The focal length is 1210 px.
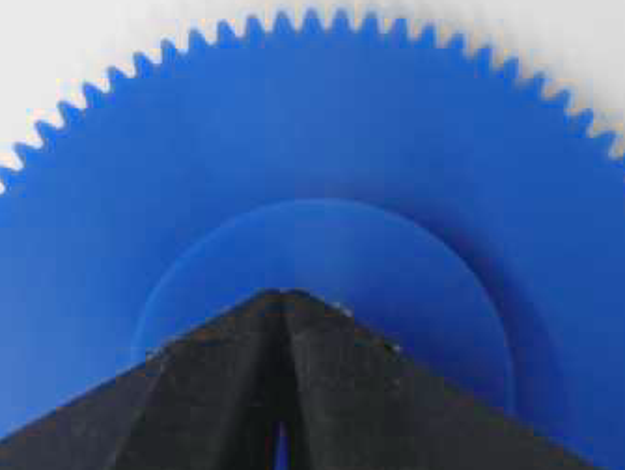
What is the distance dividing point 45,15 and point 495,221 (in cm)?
6.4

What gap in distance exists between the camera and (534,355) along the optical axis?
0.159 metres

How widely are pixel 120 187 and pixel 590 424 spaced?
0.070 meters

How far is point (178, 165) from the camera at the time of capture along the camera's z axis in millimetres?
162

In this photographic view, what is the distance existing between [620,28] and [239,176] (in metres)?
0.052

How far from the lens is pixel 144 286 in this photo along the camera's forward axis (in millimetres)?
162

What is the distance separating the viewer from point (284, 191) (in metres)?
0.161

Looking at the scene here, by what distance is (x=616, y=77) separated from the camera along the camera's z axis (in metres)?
0.156

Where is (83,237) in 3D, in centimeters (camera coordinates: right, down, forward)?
(-3.1, 0.0, 16.3)

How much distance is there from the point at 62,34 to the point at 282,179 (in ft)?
0.112

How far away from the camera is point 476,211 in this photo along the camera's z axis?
160 millimetres

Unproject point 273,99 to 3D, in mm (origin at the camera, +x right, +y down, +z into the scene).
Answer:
(-5, -18, 162)

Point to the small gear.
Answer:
(443,118)

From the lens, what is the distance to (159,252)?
0.162 meters

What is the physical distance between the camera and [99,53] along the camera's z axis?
15.7 centimetres
